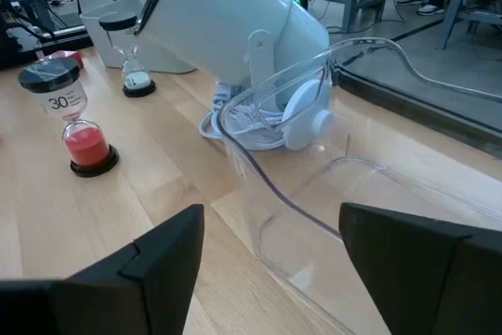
[request] To get the red-sand hourglass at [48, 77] out of the picture by the longest sideways route, do I slide it right or left?
[reply] Right
[request] To push the red-sand hourglass aside, should the gripper travel along the right or left part of the frame?
[reply] Left
